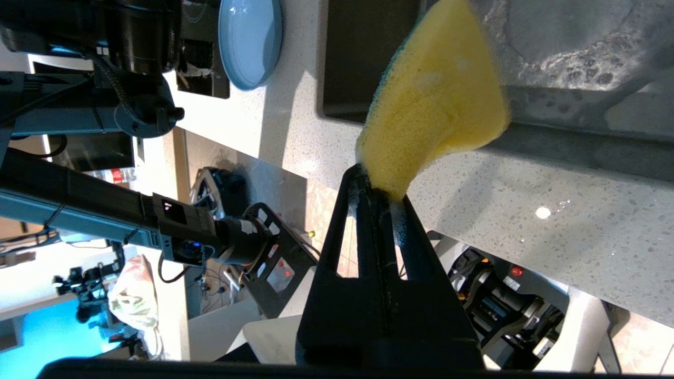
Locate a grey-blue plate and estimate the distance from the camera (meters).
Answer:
(249, 42), 0.608 meters

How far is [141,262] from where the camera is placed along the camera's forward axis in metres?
1.577

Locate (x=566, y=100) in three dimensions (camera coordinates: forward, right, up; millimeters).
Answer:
(444, 302, 120)

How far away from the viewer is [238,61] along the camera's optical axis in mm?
643

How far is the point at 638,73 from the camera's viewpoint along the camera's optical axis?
15.13 inches

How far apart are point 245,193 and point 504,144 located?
2.393m

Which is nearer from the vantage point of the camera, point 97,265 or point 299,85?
point 299,85

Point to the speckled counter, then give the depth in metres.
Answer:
(526, 195), 0.305 metres

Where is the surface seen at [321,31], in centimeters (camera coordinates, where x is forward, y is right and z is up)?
(47.7, -2.3, 22.5)

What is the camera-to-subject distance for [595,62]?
0.414 m

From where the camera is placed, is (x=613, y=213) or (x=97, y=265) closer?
(x=613, y=213)

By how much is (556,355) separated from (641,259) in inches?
31.18

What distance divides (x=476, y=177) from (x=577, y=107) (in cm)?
22.1

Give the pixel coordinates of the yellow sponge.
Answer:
[434,99]

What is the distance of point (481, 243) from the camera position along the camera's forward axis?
1.130 feet

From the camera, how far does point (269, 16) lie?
0.549m

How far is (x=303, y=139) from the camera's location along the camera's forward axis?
54.2 cm

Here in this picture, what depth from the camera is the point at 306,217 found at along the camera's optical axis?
2053mm

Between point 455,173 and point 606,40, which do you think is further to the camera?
point 606,40

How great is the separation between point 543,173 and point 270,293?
1.669 ft
